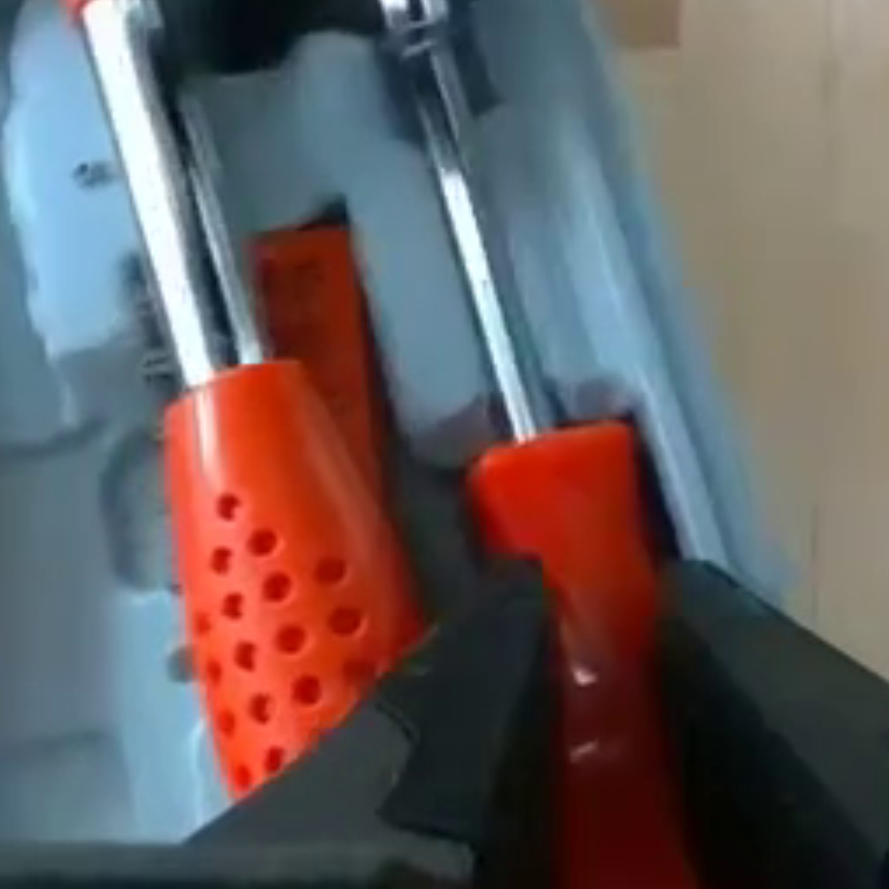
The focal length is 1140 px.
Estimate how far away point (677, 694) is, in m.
0.095
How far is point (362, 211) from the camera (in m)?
0.119
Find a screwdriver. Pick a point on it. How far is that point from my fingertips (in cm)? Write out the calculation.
Where the fingertips would meet: at (601, 614), depth ≈ 11.0 cm
Screwdriver: at (551, 488), depth ≈ 10.4 cm
Ahead = object depth − fingertip depth = 10.4 − 11.0 = -0.6 cm
Right of the fingertips ≈ -0.5 cm
Down from the fingertips ≈ -1.2 cm
Distance = √(ahead² + right² + down²) = √((-0.6)² + (-0.5)² + (-1.2)²) = 1.4 cm
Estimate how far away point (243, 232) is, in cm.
11.5
